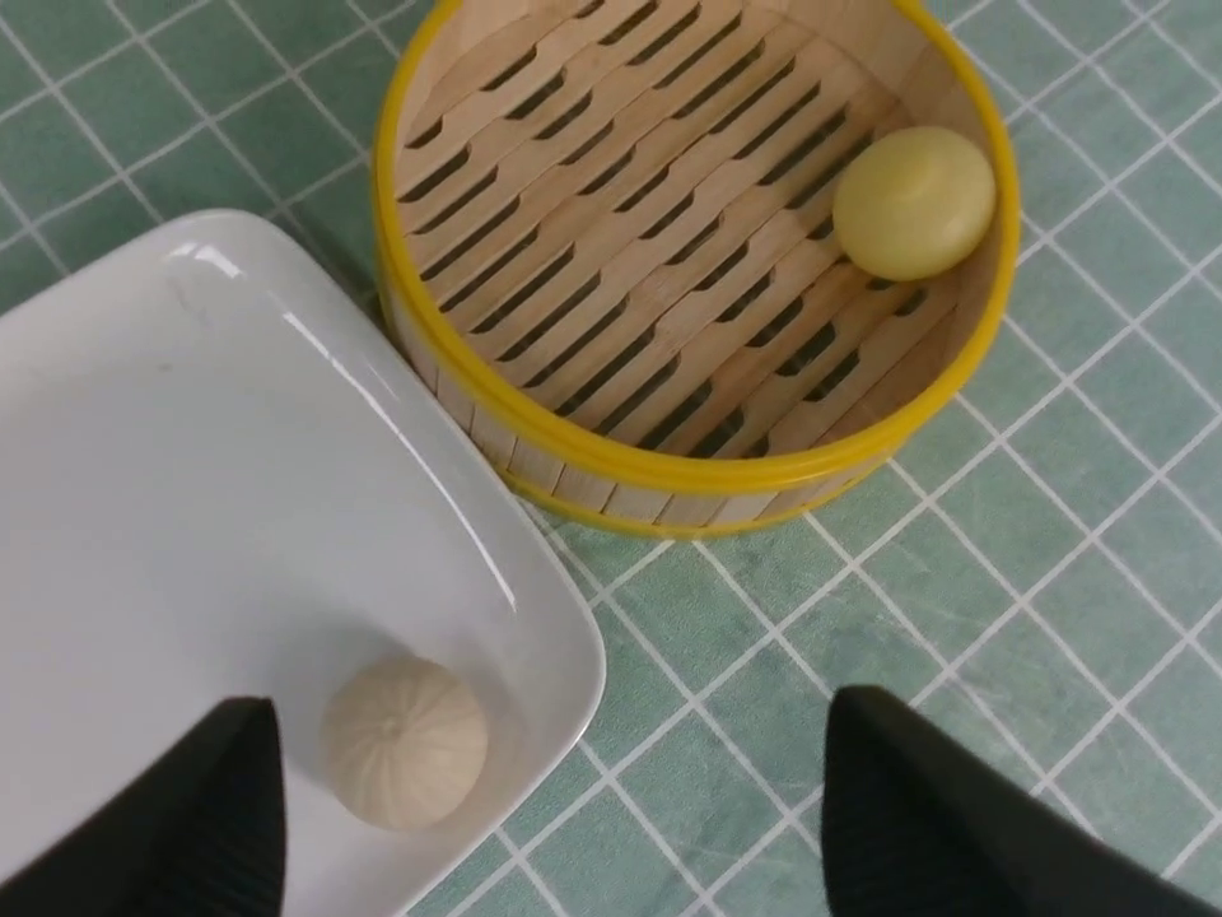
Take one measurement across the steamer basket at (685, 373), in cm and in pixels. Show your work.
Physical span: about 21.1 cm
Edges: (383, 268), (1012, 268)
Apparent span = 1012 - 383 = 629 px
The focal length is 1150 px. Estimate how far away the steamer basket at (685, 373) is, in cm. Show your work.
Distance from the camera = focal length * physical span / apparent span = 1150 * 21.1 / 629 = 38.6 cm
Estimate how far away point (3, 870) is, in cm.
36.8
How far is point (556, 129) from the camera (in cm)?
45.0
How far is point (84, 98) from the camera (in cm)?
46.9
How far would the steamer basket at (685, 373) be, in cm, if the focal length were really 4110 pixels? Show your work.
Distance from the camera = focal length * physical span / apparent span = 4110 * 21.1 / 629 = 137.9 cm
